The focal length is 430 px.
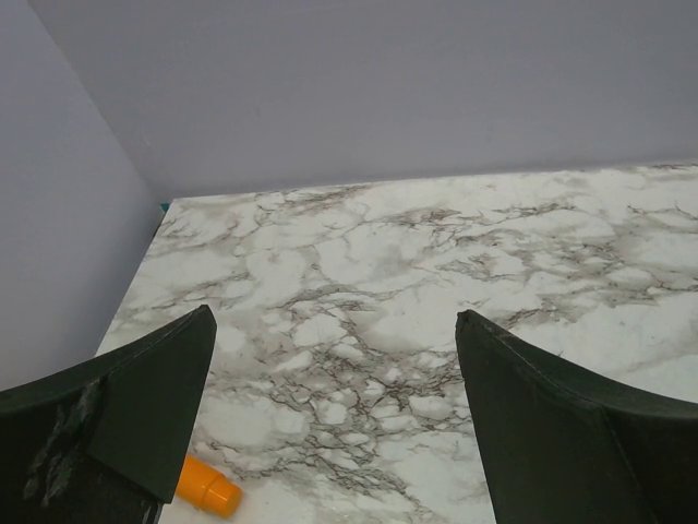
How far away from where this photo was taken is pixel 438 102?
1.772 ft

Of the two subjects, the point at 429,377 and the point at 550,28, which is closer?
the point at 429,377

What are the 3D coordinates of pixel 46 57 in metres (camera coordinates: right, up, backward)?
(-0.358, 0.246, -0.495)

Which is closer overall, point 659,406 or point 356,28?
point 659,406

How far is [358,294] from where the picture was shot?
19.66 inches

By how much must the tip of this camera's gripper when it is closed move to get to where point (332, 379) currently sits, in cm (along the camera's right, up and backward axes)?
(-1.4, -9.5, -28.4)

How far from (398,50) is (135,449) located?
20.04 inches

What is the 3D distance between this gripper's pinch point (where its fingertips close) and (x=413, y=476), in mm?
273

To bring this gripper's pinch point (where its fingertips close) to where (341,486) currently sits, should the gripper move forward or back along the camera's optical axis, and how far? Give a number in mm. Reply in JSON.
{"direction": "forward", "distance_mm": 216}

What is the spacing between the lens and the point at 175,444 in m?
0.116

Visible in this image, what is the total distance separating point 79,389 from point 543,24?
0.550 meters

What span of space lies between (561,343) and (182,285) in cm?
44.8

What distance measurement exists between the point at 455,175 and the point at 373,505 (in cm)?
44.4

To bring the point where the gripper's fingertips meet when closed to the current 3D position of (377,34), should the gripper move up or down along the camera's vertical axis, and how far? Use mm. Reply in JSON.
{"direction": "up", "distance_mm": 285}

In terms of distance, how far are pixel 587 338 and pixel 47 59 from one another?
67.5 centimetres

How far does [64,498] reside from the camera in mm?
72

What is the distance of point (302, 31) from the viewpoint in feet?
1.603

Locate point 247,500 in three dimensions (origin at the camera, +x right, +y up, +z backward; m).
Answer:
(-0.091, -0.203, -0.369)

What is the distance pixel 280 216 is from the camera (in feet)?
2.004

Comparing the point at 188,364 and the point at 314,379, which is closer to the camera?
the point at 188,364

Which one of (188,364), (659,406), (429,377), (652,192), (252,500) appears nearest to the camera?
(659,406)

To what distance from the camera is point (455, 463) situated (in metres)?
0.365

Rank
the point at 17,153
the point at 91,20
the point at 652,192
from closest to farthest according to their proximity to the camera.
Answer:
the point at 17,153
the point at 91,20
the point at 652,192

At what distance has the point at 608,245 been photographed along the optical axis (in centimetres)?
49.4

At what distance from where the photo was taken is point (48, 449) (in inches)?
2.67

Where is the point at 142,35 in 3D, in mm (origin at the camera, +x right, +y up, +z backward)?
(-249, 275, -502)

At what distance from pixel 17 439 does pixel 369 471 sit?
13.79 inches
